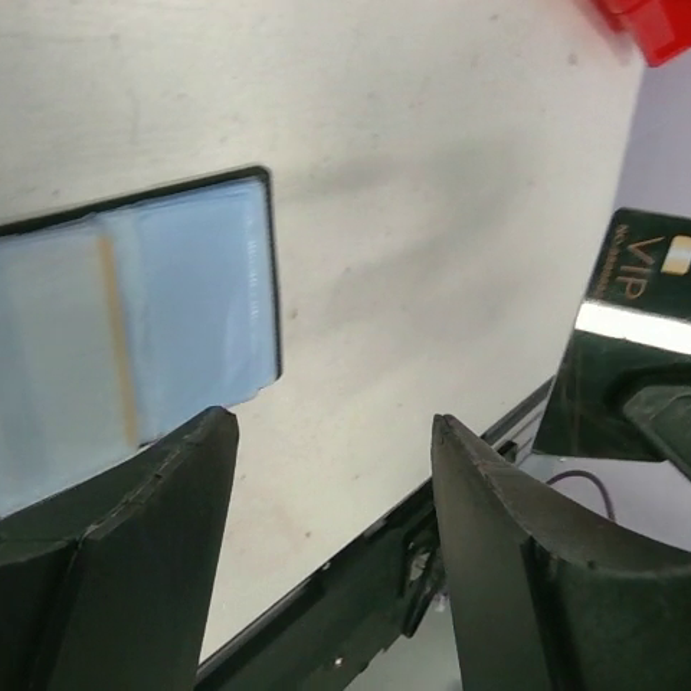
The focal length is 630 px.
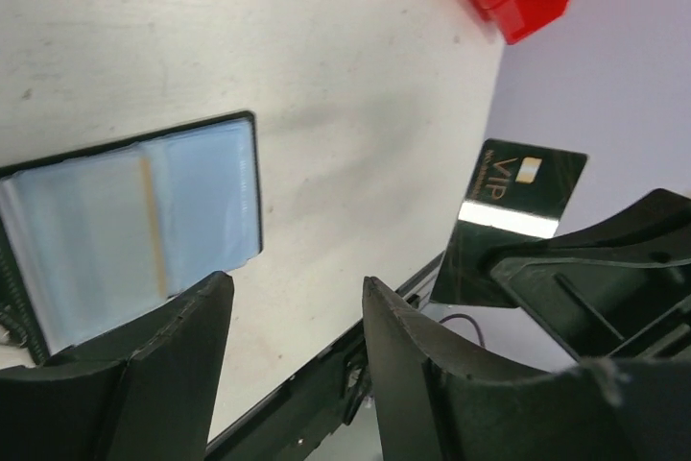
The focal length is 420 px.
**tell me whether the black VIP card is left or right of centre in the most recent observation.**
Right.

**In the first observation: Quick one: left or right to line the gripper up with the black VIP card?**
Right.

